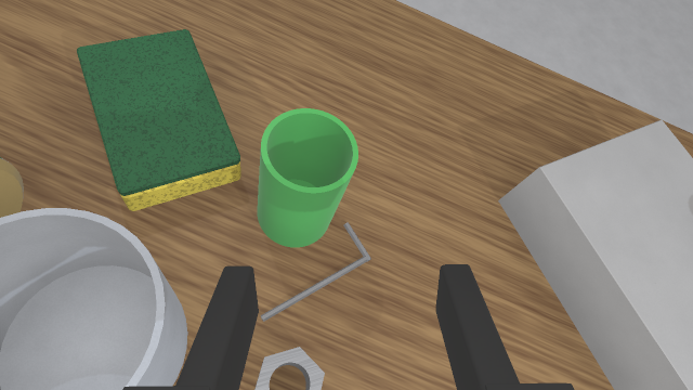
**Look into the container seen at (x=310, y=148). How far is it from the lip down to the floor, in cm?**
7.2

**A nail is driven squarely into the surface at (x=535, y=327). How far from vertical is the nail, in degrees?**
0

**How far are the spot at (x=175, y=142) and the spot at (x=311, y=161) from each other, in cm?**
7.8

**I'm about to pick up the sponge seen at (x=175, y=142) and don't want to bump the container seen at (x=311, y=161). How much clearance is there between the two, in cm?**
1.7

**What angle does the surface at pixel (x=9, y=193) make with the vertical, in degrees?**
0

